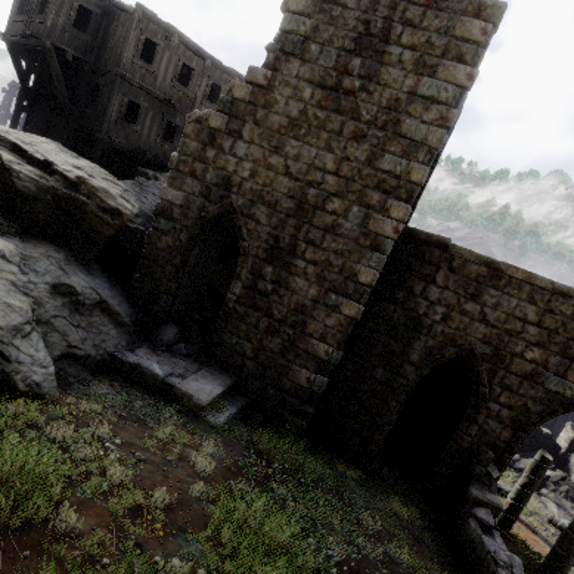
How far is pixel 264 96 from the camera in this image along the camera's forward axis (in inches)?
476

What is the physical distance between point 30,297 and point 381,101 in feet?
28.9

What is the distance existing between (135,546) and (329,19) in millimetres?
11512

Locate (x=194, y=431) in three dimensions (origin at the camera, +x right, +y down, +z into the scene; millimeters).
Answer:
(-1899, 2940, 9123)

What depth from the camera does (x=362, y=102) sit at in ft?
38.2

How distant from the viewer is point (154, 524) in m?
5.88

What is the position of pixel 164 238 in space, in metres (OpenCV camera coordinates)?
(-3.37, -1.28, 12.72)

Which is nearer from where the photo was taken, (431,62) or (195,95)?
(431,62)

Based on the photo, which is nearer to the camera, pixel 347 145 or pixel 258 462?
pixel 258 462

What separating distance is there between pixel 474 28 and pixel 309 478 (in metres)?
9.95

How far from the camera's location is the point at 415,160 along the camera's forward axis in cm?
1146

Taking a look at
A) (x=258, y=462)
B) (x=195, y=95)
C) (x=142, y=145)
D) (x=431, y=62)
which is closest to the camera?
(x=258, y=462)

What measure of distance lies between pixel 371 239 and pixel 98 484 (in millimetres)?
8190

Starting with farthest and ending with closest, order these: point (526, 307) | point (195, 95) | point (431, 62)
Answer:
point (195, 95), point (526, 307), point (431, 62)

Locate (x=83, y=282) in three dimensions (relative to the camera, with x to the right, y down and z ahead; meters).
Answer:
(-4.91, -0.10, 10.90)

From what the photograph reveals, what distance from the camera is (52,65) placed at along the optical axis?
71.1 feet

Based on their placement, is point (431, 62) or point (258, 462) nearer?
point (258, 462)

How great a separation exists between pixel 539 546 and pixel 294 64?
17.0 m

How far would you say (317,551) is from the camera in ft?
24.5

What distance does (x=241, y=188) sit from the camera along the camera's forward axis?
40.2 feet

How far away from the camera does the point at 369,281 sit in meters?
11.7

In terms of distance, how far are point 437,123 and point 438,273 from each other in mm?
3462

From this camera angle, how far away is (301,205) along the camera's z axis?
11976 millimetres
